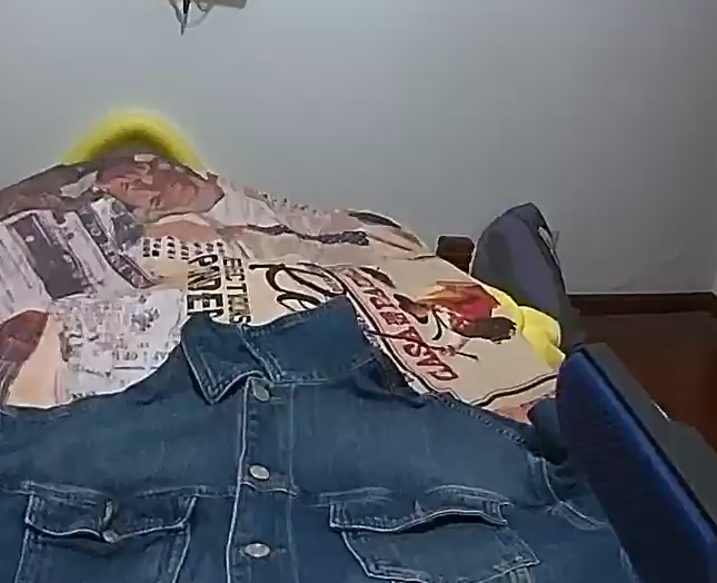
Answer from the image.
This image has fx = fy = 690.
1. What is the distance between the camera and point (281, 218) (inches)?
42.9 inches.
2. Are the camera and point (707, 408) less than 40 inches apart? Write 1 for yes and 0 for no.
0
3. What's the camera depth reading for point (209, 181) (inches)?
42.6 inches.
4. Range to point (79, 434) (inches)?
21.6 inches.
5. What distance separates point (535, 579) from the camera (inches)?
15.5 inches.
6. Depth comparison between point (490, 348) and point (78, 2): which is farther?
Point (78, 2).
